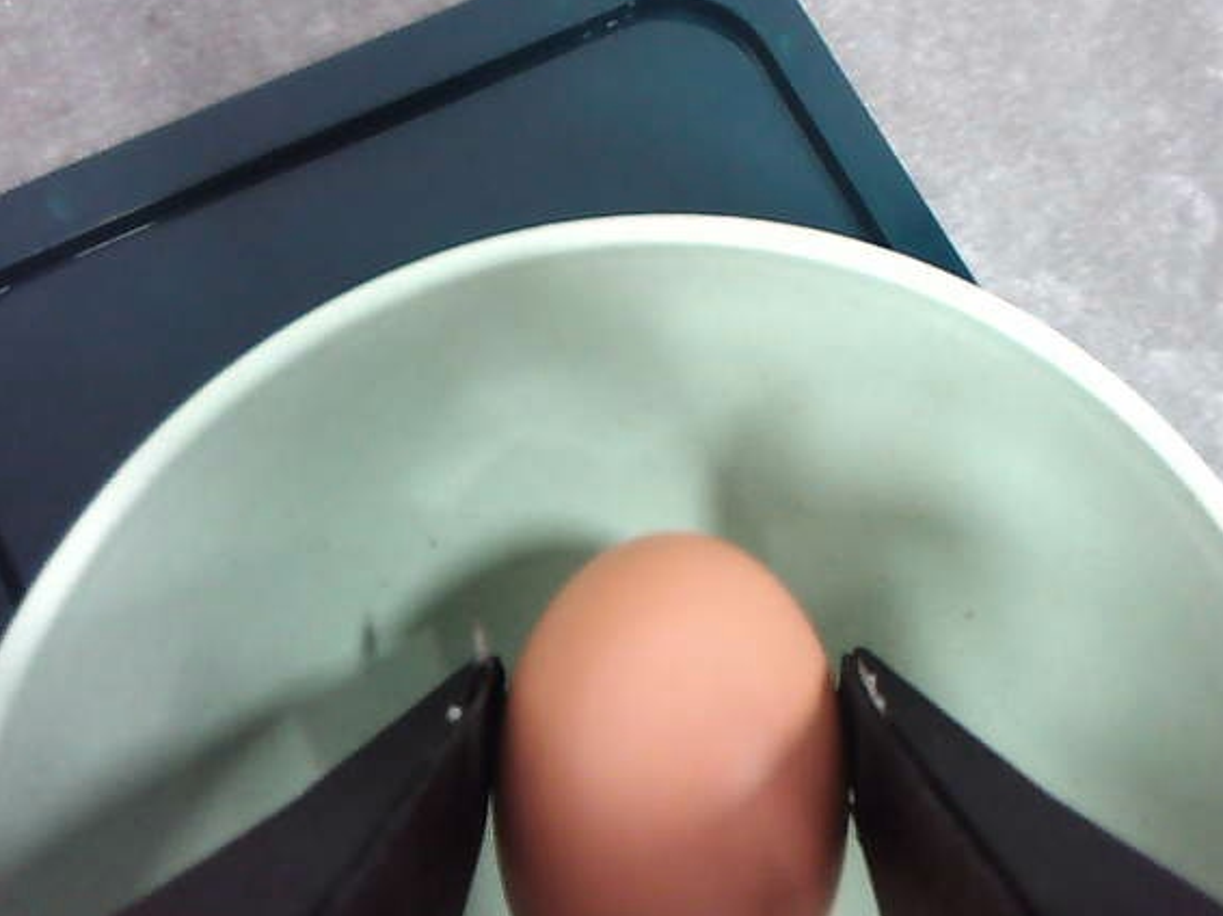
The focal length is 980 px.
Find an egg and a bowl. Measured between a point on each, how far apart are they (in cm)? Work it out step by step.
Egg: pixel (668, 800), depth ≈ 10.2 cm
Bowl: pixel (385, 487), depth ≈ 12.0 cm
Difference across the image ≈ 4.7 cm
Depth difference = 12.0 - 10.2 = 1.8 cm
Straight-line distance = √(difference across the image² + depth difference²) = √(4.7² + 1.8²) = 5.0 cm
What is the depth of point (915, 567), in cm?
13.3
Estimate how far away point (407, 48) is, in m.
0.17
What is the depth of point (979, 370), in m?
0.11
